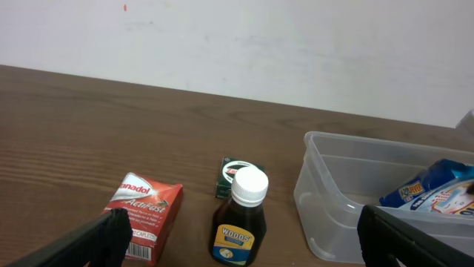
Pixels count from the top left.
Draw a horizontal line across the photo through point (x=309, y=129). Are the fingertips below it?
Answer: Yes.
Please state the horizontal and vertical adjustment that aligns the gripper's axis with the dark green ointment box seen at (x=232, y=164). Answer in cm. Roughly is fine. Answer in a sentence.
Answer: In the end effector's frame, pointing the fingers straight at the dark green ointment box seen at (x=232, y=164) calls for a shift of 1cm left and 12cm down.
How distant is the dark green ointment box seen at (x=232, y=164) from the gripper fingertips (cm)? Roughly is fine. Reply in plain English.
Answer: Straight-line range from the fingertips to the dark green ointment box seen at (x=232, y=164): 25cm.
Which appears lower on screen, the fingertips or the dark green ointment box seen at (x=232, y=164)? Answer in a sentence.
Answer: The fingertips are lower in the camera image.
